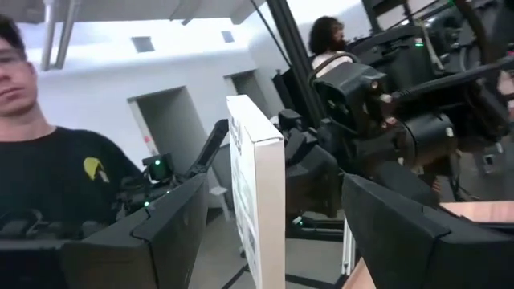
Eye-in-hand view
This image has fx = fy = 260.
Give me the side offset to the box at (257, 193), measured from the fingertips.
0.4 inches left
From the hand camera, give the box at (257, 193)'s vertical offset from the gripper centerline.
0.2 inches down
